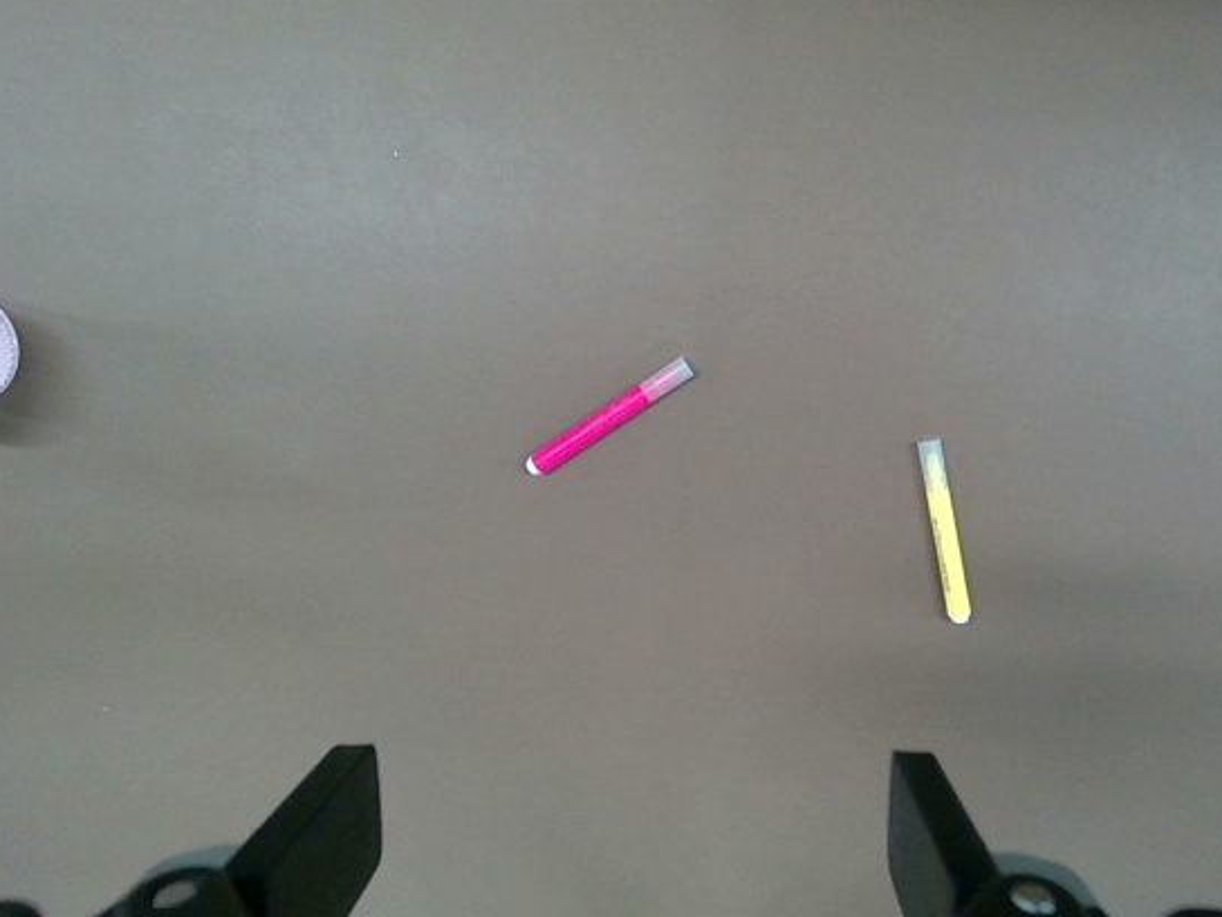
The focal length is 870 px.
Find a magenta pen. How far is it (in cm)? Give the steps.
Location: (611, 418)
Opposite edges: (528, 471), (690, 363)
Span in the image = √((690 − 528)² + (471 − 363)²) = 195 px
True span ≈ 13.5 cm
Distance = focal length × true span / span in the image = 870 × 13.5 / 195 = 60.2 cm
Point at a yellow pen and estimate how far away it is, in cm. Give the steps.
Location: (945, 532)
Opposite edges: (929, 440), (960, 623)
Span in the image = √((960 − 929)² + (623 − 440)²) = 186 px
True span ≈ 13.3 cm
Distance = focal length × true span / span in the image = 870 × 13.3 / 186 = 62.2 cm
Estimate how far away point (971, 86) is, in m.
0.568
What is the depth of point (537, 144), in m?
0.582
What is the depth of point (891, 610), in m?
0.622
